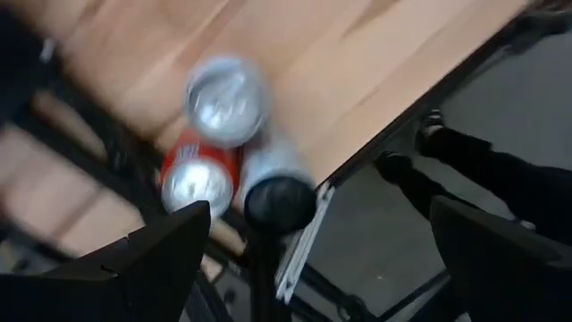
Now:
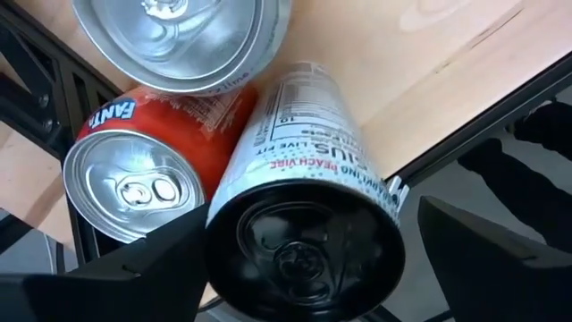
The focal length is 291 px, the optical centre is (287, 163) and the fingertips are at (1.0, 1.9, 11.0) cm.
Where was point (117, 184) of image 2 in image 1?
[187, 185]
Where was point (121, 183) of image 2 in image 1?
[189, 185]
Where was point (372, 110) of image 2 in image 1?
[309, 140]
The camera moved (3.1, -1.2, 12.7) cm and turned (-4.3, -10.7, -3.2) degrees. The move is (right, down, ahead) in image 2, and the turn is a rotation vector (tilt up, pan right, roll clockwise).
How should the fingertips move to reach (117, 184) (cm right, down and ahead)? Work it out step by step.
Same point in image 1: (187, 185)
Lens distortion: small
With the camera's turn undone = (187, 185) rotated by (4.3, 10.7, 3.2) degrees = (244, 159)
Shift in x = 244 - 117 = 127 px
Pixels from centre = 244 - 287 = -43 px
Depth = (focal length * move right - pixels from centre * move ahead) / shift = (291 * 3.1 - (-43) * 12.7) / 127 = (902.1 - (-546.1)) / 127 = 1448.2 / 127 = 11.4 cm
Right of the camera = (x - centre x) * depth / focal length = (117 - 287) * 11.4 / 291 = -6.7 cm
Down from the camera = (y - centre y) * depth / focal length = (184 - 163) * 11.4 / 291 = 0.8 cm
From the fingertips = (right, down, depth) - fingertips = (-6.7, 0.8, 11.4) - (1.0, 1.9, 11.0) = (-7.7, -1.1, 0.4) cm
Between the fingers? no
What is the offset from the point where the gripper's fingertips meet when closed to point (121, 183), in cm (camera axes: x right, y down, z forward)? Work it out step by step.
Same point in image 1: (189, 185)
Lens distortion: small
With the camera's turn undone = (189, 185) rotated by (4.3, 10.7, 3.2) degrees = (246, 159)
Shift in x = 246 - 121 = 125 px
Pixels from centre = 246 - 287 = -41 px
Depth = (focal length * move right - pixels from centre * move ahead) / shift = (291 * 3.1 - (-41) * 12.7) / 125 = (902.1 - (-520.7)) / 125 = 1422.8 / 125 = 11.4 cm
Right of the camera = (x - centre x) * depth / focal length = (121 - 287) * 11.4 / 291 = -6.5 cm
Down from the camera = (y - centre y) * depth / focal length = (183 - 163) * 11.4 / 291 = 0.8 cm
From the fingertips = (right, down, depth) - fingertips = (-6.5, 0.8, 11.4) - (1.0, 1.9, 11.0) = (-7.5, -1.1, 0.4) cm
Between the fingers? no
